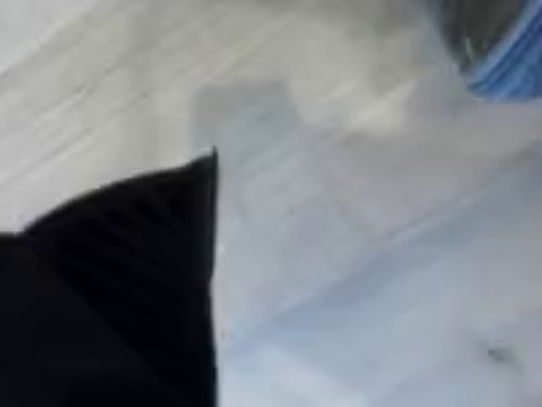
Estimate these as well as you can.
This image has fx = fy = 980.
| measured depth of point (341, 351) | 39.9cm |
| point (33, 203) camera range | 40.3cm |
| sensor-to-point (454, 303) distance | 39.1cm |
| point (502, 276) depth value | 38.7cm |
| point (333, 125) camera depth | 38.3cm |
